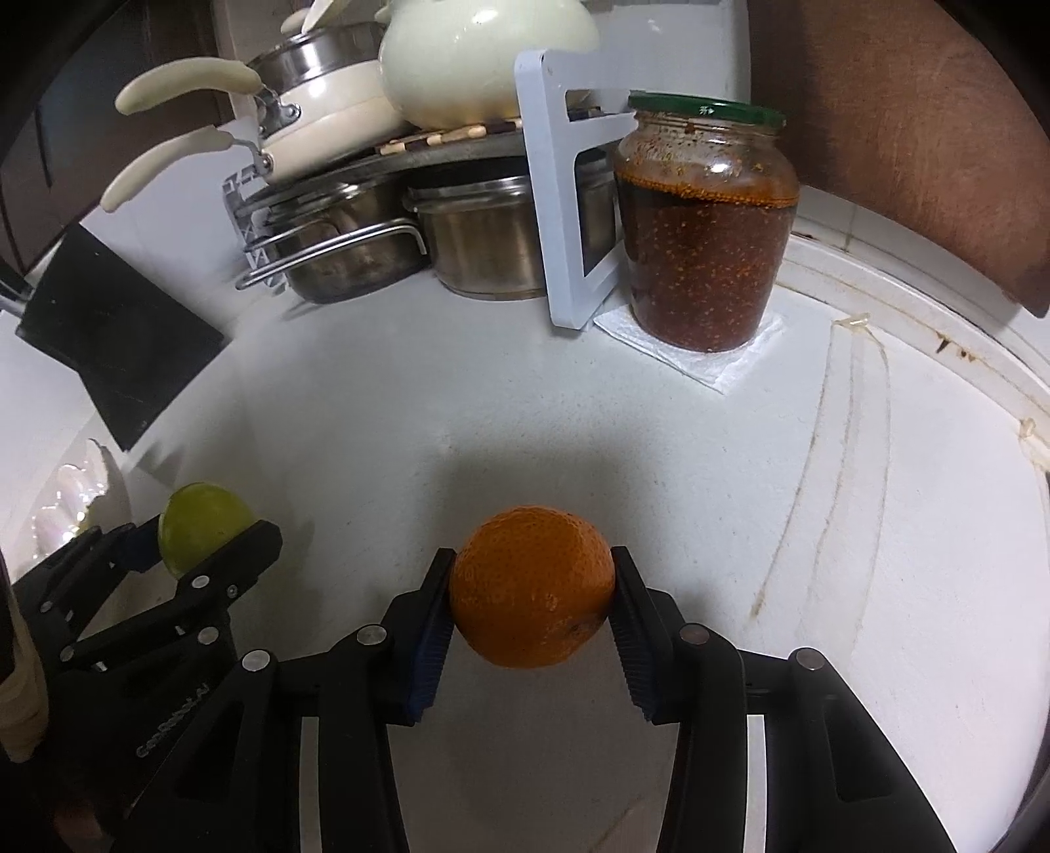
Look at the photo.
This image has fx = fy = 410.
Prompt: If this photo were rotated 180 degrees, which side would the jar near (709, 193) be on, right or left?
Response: left

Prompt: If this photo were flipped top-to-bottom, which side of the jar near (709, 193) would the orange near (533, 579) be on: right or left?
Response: left

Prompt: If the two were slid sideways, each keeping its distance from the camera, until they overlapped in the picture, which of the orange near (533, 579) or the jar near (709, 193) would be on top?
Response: the orange

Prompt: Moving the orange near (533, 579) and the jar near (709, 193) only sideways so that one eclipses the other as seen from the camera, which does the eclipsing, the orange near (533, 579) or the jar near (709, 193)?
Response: the orange

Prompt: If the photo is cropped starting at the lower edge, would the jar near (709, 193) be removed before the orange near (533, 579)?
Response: no

